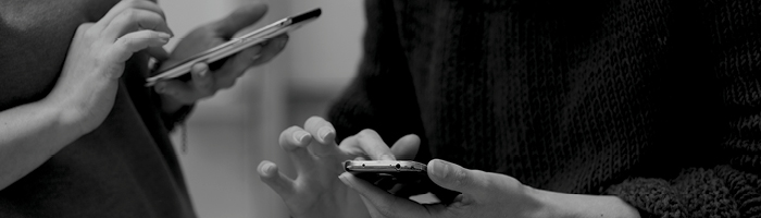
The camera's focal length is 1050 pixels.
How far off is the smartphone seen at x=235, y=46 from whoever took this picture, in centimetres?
Looks like 80.8 cm.

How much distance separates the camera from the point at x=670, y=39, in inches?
That's 31.9 in.

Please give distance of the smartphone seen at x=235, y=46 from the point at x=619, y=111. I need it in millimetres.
Somewhere around 306 mm.

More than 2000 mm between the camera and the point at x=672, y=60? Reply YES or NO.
NO

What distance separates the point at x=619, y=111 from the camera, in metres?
Roughly 0.828 m from the viewpoint.

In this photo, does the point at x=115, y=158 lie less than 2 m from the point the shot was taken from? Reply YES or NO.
YES

